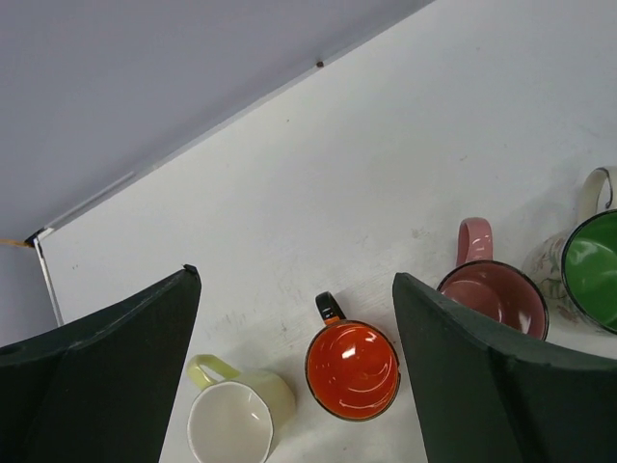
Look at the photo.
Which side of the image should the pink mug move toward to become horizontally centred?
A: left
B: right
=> A
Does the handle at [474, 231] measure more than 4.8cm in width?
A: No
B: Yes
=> A
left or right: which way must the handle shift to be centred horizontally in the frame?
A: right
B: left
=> B
